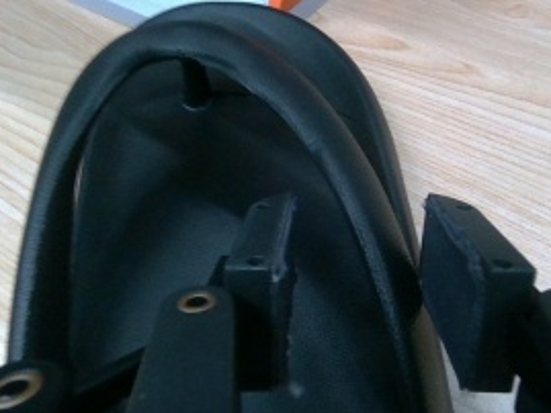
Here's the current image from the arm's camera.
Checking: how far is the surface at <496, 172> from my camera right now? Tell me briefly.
17.1 cm.

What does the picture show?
It shows a close-up of a black, smooth, leather-like item with a rounded edge and a curved handle-like loop, with dark gripper jaws around part of it.

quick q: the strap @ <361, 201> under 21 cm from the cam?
yes

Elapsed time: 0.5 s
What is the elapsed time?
The elapsed time is 0.5 s.

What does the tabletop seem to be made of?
It seems to be made of light wood or a wood-look laminate.

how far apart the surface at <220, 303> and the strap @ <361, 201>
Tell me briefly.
Around 3.6 cm.

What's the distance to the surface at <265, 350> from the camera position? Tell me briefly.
Somewhere near 7.6 cm.

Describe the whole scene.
A black item with a curved, tube-like loop and straps with metal eyelets lies on a pale wood-grain surface. Two dark gripper jaws reach in from the lower part of the view, one on each side of the loop. Part of a pale blue and orange object is visible at the top edge.

